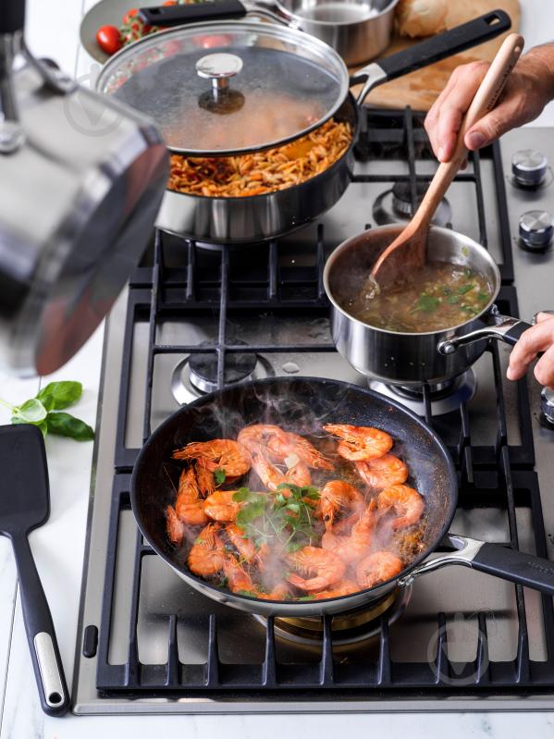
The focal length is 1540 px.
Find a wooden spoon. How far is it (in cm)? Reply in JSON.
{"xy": [445, 172], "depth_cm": 140.7}
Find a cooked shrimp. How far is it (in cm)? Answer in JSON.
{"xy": [218, 456], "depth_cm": 131.4}
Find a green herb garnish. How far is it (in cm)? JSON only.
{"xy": [278, 516], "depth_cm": 126.9}
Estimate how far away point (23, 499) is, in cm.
132.6
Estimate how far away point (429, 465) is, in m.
1.303
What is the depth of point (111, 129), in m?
0.903
